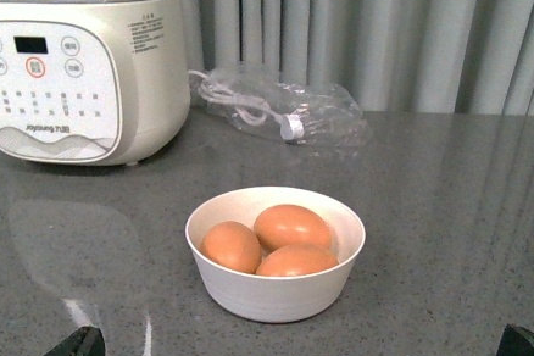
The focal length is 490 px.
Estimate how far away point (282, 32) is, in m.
0.673
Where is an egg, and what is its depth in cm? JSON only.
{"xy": [231, 244], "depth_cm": 31.6}
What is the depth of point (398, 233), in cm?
41.0
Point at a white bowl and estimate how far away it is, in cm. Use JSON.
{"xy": [268, 299], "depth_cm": 28.9}
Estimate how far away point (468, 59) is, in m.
0.692
